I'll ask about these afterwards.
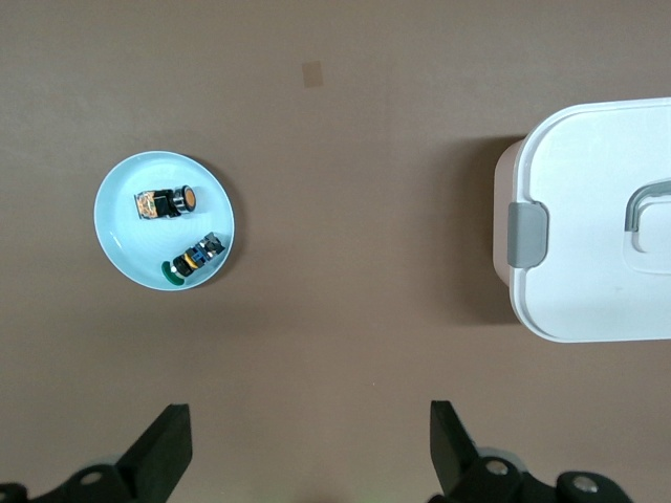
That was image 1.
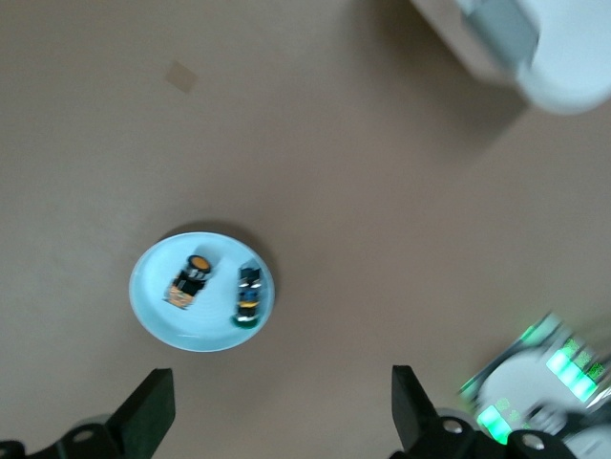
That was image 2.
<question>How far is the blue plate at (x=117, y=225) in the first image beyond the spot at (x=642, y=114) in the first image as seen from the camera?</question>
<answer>approximately 18.1 cm</answer>
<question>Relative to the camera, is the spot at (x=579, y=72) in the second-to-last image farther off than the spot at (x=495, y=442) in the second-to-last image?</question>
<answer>no</answer>
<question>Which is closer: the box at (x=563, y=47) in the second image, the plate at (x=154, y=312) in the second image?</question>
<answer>the box</answer>
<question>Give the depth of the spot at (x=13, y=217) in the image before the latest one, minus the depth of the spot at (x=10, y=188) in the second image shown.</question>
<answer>12.0 cm</answer>
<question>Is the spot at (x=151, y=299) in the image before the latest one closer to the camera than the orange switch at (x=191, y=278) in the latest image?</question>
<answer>no</answer>
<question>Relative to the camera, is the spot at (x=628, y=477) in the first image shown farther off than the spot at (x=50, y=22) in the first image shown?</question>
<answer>yes</answer>
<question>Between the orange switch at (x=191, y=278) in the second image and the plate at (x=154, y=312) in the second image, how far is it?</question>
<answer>approximately 9.6 cm</answer>
